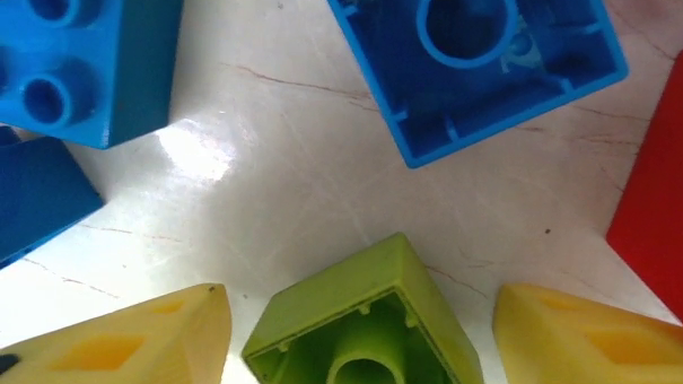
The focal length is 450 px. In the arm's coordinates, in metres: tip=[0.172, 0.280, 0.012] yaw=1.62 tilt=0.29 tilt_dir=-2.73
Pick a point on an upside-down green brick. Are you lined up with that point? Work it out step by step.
Upside-down green brick: pixel (361, 340)
Spot straight below the gripper: (363, 305)
Error right in the image ≈ 0.002 m
Error up in the image ≈ 0.002 m
Image right, in the arm's axes = (cos(yaw), sin(yaw)) = (cos(1.62), sin(1.62)) = (-0.049, 0.999)
Image up, in the arm's axes = (-sin(yaw), cos(yaw)) = (-0.999, -0.049)
Move = error right × image right + error up × image up = 0.002 × (-0.049, 0.999) + 0.002 × (-0.999, -0.049) = (-0.002, 0.002) m
New position = tip + move = (0.172, 0.280) + (-0.002, 0.002) = (0.170, 0.282) m
Distance to move = √((-0.002)² + 0.002²) = 0.003 m
Lined up (within 0.02 m)? 0.003 < 0.02, so yes
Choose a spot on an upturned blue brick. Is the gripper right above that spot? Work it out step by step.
Upturned blue brick: pixel (469, 12)
Spot straight below the gripper: (363, 305)
Error right in the image ≈ 0.019 m
Error up in the image ≈ 0.057 m
Image right, in the arm's axes = (cos(yaw), sin(yaw)) = (cos(1.62), sin(1.62)) = (-0.049, 0.999)
Image up, in the arm's axes = (-sin(yaw), cos(yaw)) = (-0.999, -0.049)
Move = error right × image right + error up × image up = 0.019 × (-0.049, 0.999) + 0.057 × (-0.999, -0.049) = (-0.058, 0.016) m
New position = tip + move = (0.172, 0.280) + (-0.058, 0.016) = (0.114, 0.296) m
Distance to move = √((-0.058)² + 0.016²) = 0.060 m
Lined up (within 0.02 m)? 0.060 ≥ 0.02, so no
